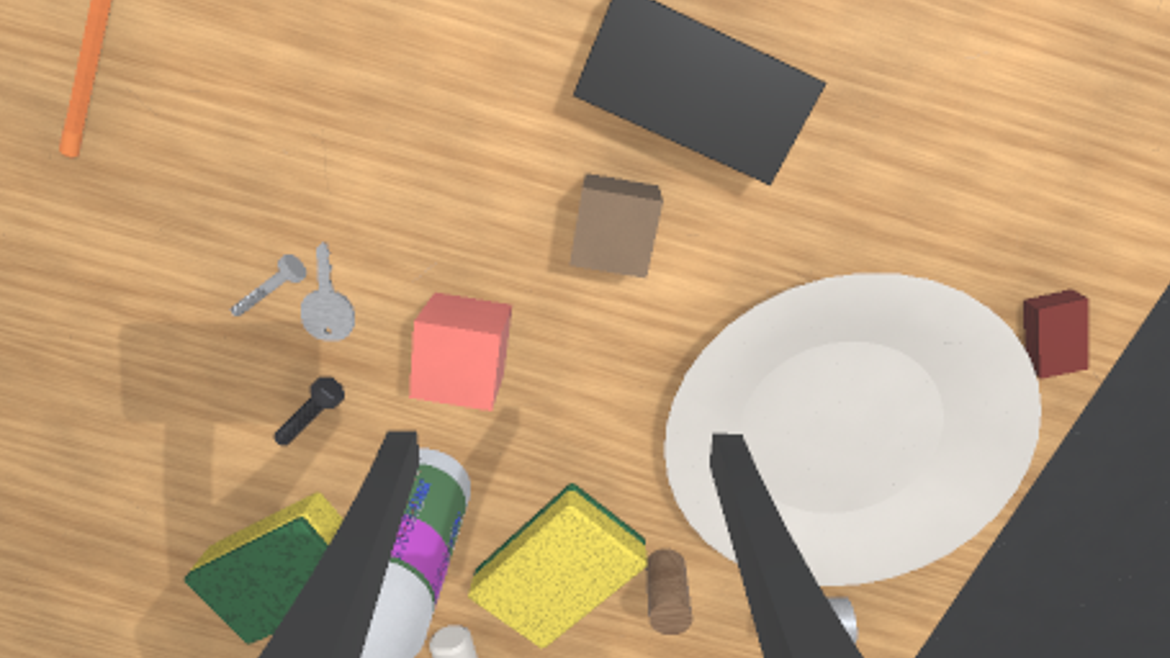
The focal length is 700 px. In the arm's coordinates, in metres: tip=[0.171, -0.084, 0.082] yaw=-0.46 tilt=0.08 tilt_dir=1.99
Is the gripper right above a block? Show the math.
Block: at (615, 224)
Spot straight below the gripper: (588, 253)
Offset right in the picture ≈ 0.011 m
Offset up in the picture ≈ 0.013 m
Picture right, in the arm's axes = (cos(yaw), sin(yaw)) = (cos(-0.46), sin(-0.46)) = (0.896, -0.444)
Picture up, in the arm's axes = (-sin(yaw), cos(yaw)) = (0.444, 0.896)
Move = offset right × picture right + offset up × picture up = 0.011 × (0.896, -0.444) + 0.013 × (0.444, 0.896) = (0.016, 0.007) m
New position = tip + move = (0.171, -0.084) + (0.016, 0.007) = (0.187, -0.077) m
Length of the move = √(0.016² + 0.007²) = 0.017 m
Lined up (within 0.02 m)? 0.017 < 0.02, so yes
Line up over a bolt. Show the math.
Bolt: at (284, 273)
Spot straight below the gripper: (588, 253)
Offset right in the picture ≈ -0.149 m
Offset up in the picture ≈ -0.021 m
Picture right, in the arm's axes = (cos(yaw), sin(yaw)) = (cos(-0.46), sin(-0.46)) = (0.896, -0.444)
Picture up, in the arm's axes = (-sin(yaw), cos(yaw)) = (0.444, 0.896)
Move = offset right × picture right + offset up × picture up = -0.149 × (0.896, -0.444) + (-0.021) × (0.444, 0.896) = (-0.143, 0.047) m
New position = tip + move = (0.171, -0.084) + (-0.143, 0.047) = (0.028, -0.037) m
Length of the move = √((-0.143)² + 0.047²) = 0.151 m
Already lined up (within 0.02 m)? 0.151 ≥ 0.02, so no
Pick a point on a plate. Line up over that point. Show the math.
Plate: at (862, 422)
Spot straight below the gripper: (588, 253)
Offset right in the picture ≈ 0.145 m
Offset up in the picture ≈ -0.096 m
Picture right, in the arm's axes = (cos(yaw), sin(yaw)) = (cos(-0.46), sin(-0.46)) = (0.896, -0.444)
Picture up, in the arm's axes = (-sin(yaw), cos(yaw)) = (0.444, 0.896)
Move = offset right × picture right + offset up × picture up = 0.145 × (0.896, -0.444) + (-0.096) × (0.444, 0.896) = (0.087, -0.150) m
New position = tip + move = (0.171, -0.084) + (0.087, -0.150) = (0.258, -0.234) m
Length of the move = √(0.087² + (-0.150)²) = 0.173 m
Already lined up (within 0.02 m)? 0.173 ≥ 0.02, so no
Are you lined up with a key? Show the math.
Key: at (327, 304)
Spot straight below the gripper: (588, 253)
Offset right in the picture ≈ -0.134 m
Offset up in the picture ≈ -0.041 m
Picture right, in the arm's axes = (cos(yaw), sin(yaw)) = (cos(-0.46), sin(-0.46)) = (0.896, -0.444)
Picture up, in the arm's axes = (-sin(yaw), cos(yaw)) = (0.444, 0.896)
Move = offset right × picture right + offset up × picture up = -0.134 × (0.896, -0.444) + (-0.041) × (0.444, 0.896) = (-0.138, 0.023) m
New position = tip + move = (0.171, -0.084) + (-0.138, 0.023) = (0.033, -0.061) m
Length of the move = √((-0.138)² + 0.023²) = 0.140 m
Lined up (within 0.02 m)? 0.140 ≥ 0.02, so no
